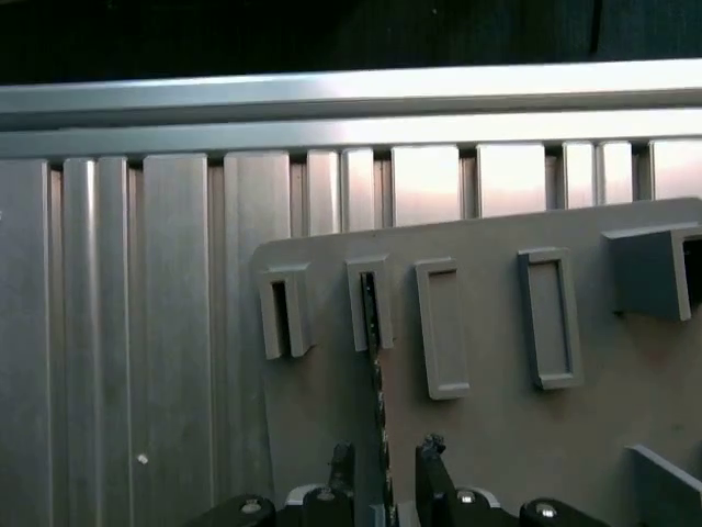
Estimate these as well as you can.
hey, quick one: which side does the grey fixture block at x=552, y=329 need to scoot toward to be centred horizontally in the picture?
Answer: left
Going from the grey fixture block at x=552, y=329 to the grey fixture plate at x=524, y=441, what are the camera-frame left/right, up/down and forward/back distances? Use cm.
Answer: left 0.8cm, down 5.2cm and forward 0.9cm
